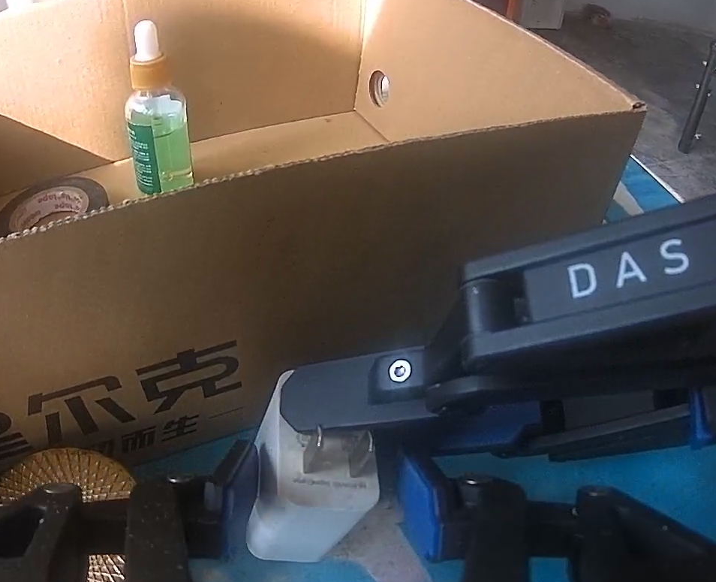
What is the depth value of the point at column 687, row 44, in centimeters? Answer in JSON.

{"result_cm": 244.3}

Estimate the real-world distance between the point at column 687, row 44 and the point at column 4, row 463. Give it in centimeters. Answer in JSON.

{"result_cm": 330.8}

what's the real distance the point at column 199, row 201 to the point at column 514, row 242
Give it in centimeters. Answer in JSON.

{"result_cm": 11.3}

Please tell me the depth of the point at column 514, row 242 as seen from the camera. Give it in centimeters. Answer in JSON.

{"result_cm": 19.0}

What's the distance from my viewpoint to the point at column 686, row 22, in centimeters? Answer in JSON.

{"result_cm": 268.0}

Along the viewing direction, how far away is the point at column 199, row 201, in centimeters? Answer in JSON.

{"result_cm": 12.1}

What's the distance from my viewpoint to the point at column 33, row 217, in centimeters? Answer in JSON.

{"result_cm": 26.5}

